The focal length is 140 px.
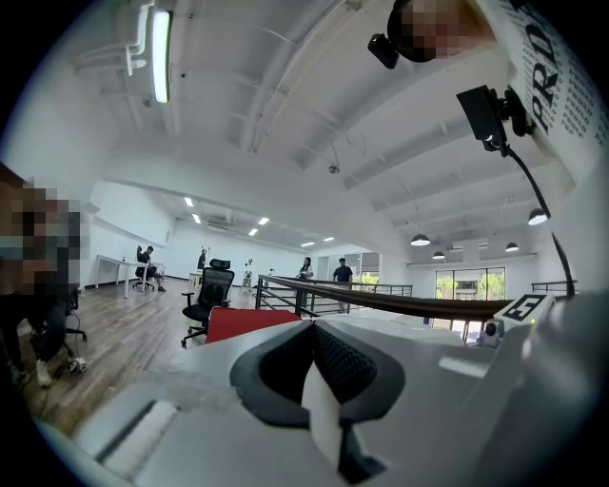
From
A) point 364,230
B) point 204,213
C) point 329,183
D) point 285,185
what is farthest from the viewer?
point 204,213

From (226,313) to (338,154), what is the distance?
3.29 meters

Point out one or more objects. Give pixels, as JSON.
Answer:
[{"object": "thin white strip", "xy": [321, 415]}]

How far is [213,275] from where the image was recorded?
1835 millimetres

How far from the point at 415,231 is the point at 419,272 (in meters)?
1.69

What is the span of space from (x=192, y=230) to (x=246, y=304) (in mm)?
3629

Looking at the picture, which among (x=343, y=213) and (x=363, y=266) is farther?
(x=363, y=266)

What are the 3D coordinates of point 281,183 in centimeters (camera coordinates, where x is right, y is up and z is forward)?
(-54.1, 132.3, 278.7)

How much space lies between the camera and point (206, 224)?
15.971ft

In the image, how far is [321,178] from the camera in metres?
3.36

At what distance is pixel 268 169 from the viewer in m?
2.65

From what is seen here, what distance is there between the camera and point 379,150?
2.48m

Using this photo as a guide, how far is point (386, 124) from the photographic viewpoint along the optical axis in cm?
186.0

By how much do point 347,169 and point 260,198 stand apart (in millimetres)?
2185

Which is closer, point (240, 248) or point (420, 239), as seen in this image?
point (420, 239)

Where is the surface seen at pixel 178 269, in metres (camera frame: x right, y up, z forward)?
(-4.815, -0.844, 4.265)

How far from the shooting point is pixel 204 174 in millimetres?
2005

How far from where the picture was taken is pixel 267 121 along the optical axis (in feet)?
6.03
